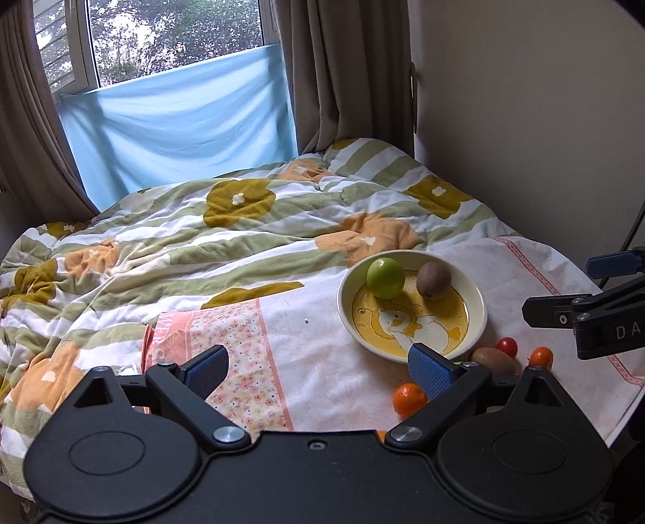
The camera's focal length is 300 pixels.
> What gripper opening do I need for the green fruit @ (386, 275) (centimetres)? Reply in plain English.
The width across the green fruit @ (386, 275) works out to 5.3 cm.
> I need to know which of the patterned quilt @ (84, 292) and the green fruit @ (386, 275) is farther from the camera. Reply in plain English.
Depth comparison of the patterned quilt @ (84, 292) and the green fruit @ (386, 275): the farther is the patterned quilt.
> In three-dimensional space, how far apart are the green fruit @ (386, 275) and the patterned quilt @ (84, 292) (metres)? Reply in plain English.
A straight line from the green fruit @ (386, 275) to the patterned quilt @ (84, 292) would be 0.931 m long.
